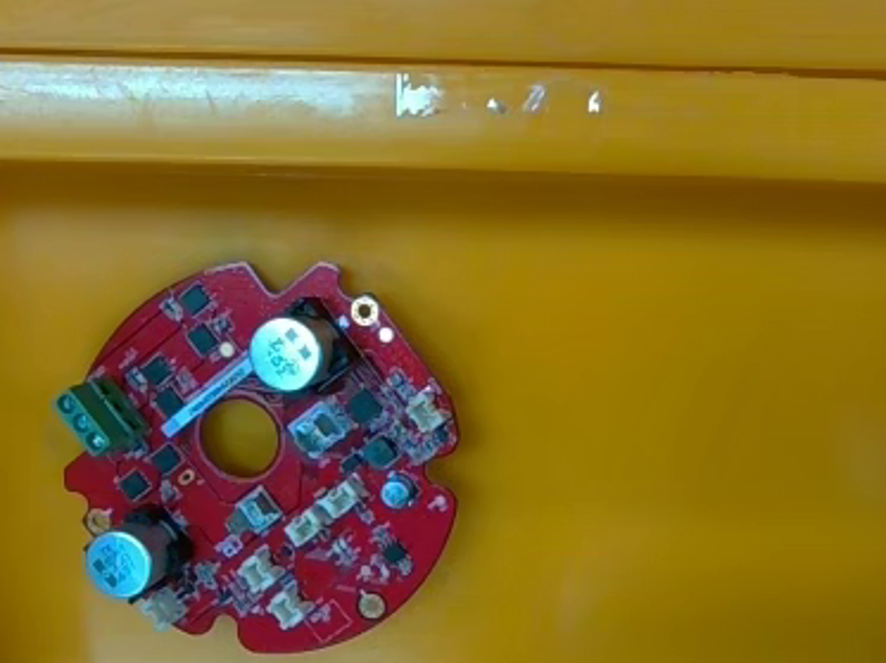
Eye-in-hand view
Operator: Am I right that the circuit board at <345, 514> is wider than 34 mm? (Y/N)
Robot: Y
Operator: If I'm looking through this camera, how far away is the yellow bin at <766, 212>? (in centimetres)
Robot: The depth is 21 cm.
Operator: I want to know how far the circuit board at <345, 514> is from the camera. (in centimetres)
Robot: Depth: 22 cm.
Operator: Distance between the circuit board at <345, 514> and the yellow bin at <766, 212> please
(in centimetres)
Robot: My estimate is 12 cm.
